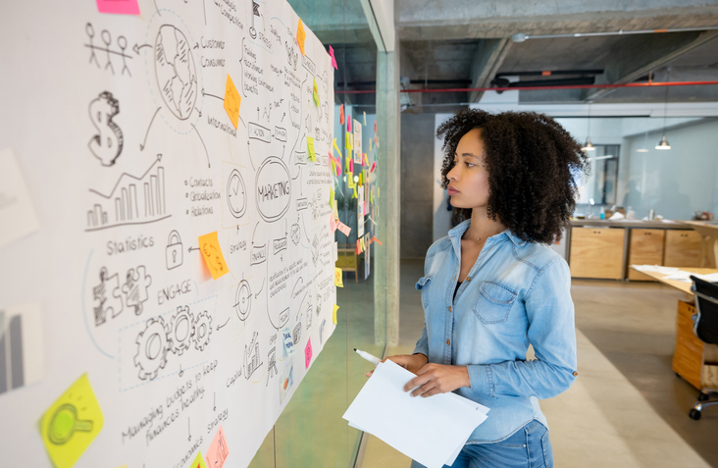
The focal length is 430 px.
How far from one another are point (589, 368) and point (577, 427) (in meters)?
1.17

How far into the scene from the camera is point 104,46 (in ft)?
1.59

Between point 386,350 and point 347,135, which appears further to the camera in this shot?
point 386,350

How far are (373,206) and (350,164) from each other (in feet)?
3.76

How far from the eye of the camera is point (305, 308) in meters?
1.40

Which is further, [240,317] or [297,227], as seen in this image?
[297,227]

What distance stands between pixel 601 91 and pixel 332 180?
8.31m

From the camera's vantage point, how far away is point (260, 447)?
1.00 metres

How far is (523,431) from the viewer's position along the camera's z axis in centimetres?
123

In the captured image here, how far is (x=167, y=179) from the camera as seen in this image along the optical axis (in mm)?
612

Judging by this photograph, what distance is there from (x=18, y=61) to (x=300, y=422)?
128cm

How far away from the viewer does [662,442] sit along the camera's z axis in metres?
2.83

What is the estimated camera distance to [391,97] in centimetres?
412

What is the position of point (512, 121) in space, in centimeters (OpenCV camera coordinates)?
(50, -37, 138)

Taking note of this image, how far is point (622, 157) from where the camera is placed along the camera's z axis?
8.43 m

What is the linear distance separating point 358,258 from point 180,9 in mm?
2111

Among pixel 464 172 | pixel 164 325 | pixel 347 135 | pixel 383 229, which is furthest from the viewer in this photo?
pixel 383 229

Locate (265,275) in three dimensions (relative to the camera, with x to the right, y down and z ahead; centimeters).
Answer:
(-23, 10, 102)

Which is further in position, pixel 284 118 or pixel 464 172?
pixel 464 172

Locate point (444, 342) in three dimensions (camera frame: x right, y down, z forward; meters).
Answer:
(0.28, 0.35, 1.38)

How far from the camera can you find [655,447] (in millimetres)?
2773

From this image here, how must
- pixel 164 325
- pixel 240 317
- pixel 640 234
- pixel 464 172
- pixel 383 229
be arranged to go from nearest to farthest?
1. pixel 164 325
2. pixel 240 317
3. pixel 464 172
4. pixel 383 229
5. pixel 640 234

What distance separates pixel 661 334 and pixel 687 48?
3773 mm
